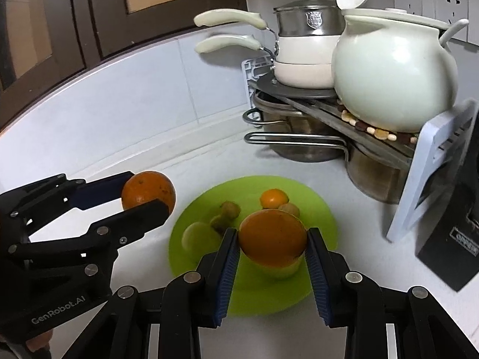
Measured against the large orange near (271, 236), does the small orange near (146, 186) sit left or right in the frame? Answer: Left.
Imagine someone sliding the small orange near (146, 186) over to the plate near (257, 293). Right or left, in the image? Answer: Right.
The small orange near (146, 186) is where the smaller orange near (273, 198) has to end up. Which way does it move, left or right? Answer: Left.
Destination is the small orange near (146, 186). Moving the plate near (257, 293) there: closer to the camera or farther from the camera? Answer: Closer.
